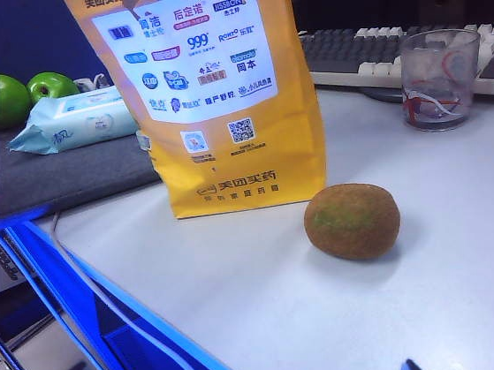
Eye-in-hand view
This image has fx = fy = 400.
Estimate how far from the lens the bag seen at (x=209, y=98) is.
30.6 cm
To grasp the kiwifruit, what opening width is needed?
7.1 cm
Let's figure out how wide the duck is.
duck not found
